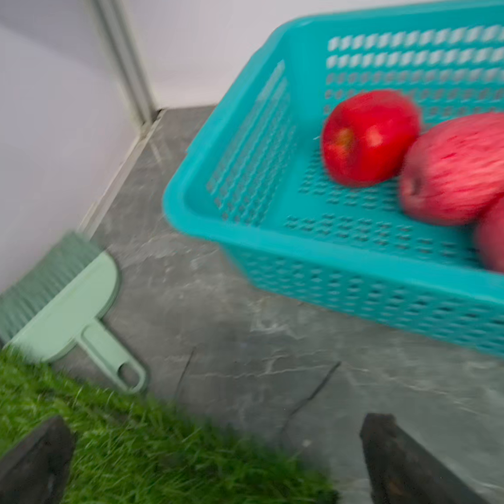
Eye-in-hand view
### Is the deep red apple at 372,127 positioned to the left or right of the gripper in this frame?
Right.

### Am I supposed to move up or down in my camera frame to point at the deep red apple at 372,127?
Up.

### Going 38 cm along the direction the fingers point: short of the deep red apple at 372,127 still?
No.

